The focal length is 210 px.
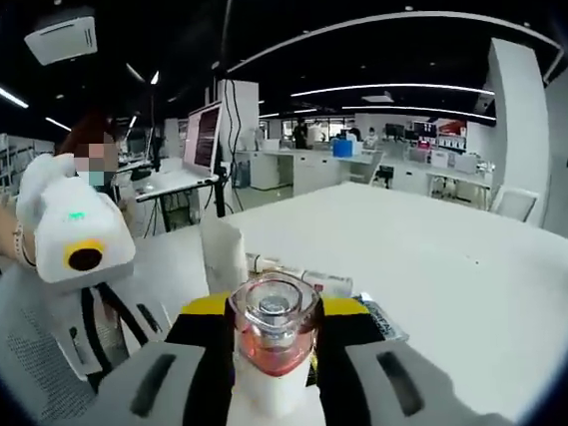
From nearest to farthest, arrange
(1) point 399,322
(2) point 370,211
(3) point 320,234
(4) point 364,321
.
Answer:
(4) point 364,321 → (1) point 399,322 → (3) point 320,234 → (2) point 370,211

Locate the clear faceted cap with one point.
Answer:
(275, 312)

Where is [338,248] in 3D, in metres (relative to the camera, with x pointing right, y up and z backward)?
(0.125, -0.082, -0.464)

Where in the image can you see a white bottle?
(271, 397)

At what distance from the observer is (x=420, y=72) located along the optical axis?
9.117 feet

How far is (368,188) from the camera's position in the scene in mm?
1039

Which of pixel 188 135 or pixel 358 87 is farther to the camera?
pixel 358 87

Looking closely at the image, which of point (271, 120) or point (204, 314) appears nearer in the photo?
point (204, 314)

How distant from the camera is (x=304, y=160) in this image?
2.978 meters

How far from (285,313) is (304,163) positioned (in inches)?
118.69

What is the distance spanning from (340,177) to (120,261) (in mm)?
2797

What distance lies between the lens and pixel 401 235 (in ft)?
1.655

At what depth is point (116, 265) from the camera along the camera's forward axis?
0.101 m

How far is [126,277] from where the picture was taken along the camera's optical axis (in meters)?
0.117

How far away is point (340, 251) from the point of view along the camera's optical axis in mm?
450

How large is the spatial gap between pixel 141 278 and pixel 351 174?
2906 mm

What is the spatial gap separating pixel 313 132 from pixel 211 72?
4320 millimetres

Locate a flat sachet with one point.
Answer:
[378,317]

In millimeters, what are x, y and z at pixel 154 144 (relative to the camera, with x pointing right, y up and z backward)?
(-909, 474, -1215)

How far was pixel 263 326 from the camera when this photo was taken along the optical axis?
8.2 cm
